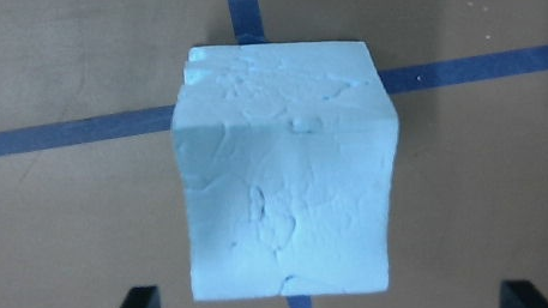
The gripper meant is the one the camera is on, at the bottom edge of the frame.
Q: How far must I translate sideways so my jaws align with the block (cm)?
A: Should be 1.2 cm left.
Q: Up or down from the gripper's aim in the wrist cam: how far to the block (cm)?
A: Offset is 5.1 cm up.
